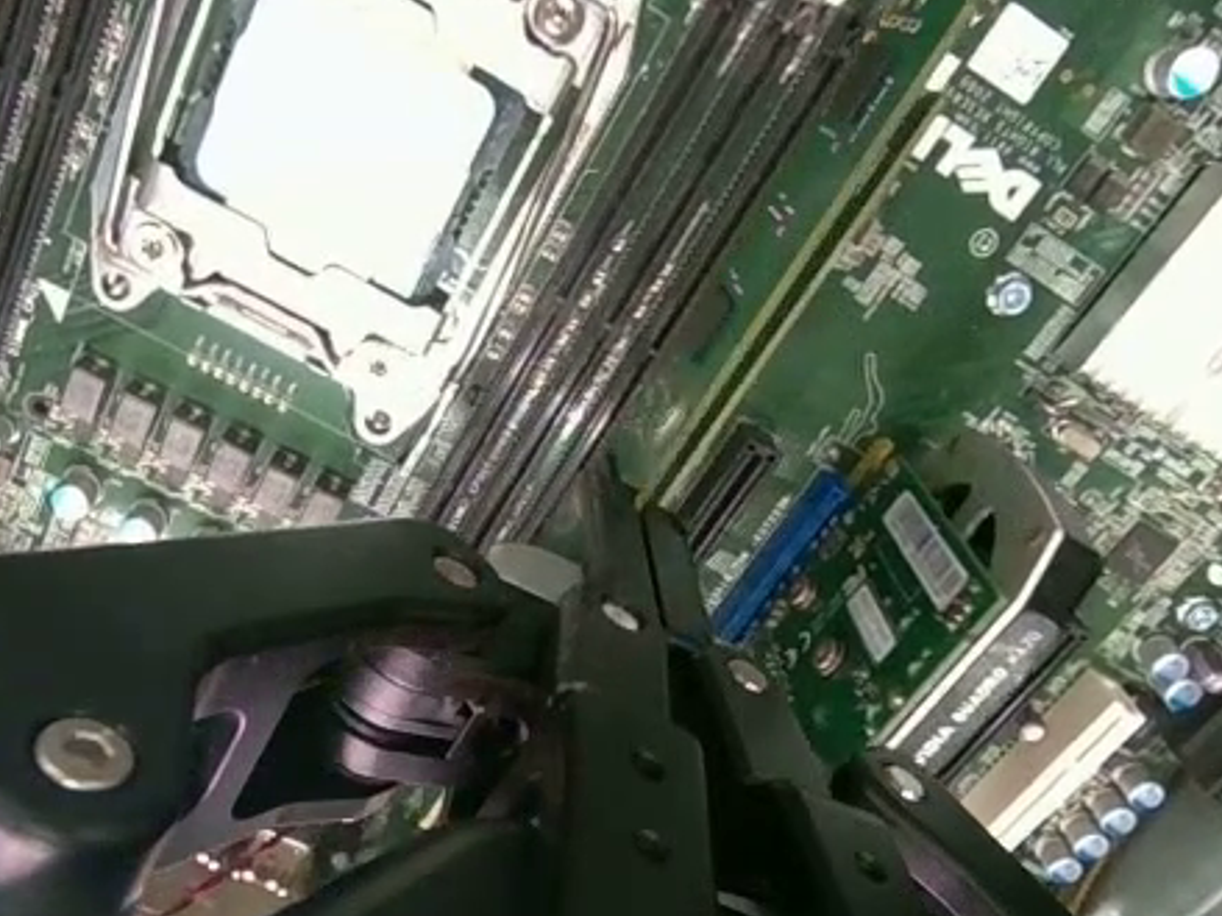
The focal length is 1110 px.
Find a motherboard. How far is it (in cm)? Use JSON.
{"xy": [984, 274], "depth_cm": 20.6}
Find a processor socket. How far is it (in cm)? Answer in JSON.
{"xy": [371, 121], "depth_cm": 18.9}
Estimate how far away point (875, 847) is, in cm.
10.0
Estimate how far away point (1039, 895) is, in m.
0.113
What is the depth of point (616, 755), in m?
0.096
